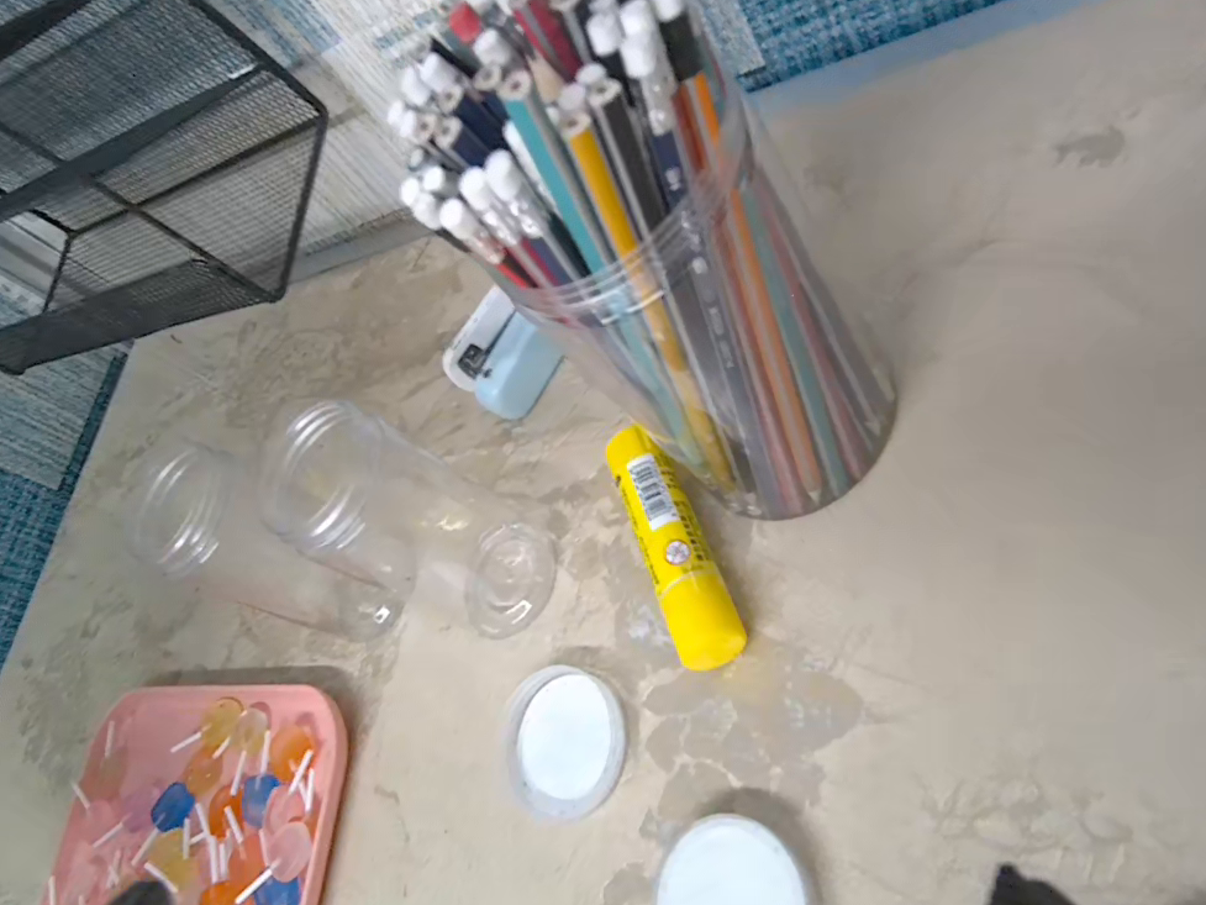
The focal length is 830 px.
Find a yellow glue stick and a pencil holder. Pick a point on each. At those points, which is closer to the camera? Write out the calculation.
Yellow glue stick: at (696, 606), depth ≈ 30.5 cm
Pencil holder: at (714, 333), depth ≈ 24.0 cm
Depths: 24.0 < 30.5
Answer: pencil holder
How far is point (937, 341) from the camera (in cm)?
31.6
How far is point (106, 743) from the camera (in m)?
0.501
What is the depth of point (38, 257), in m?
0.688
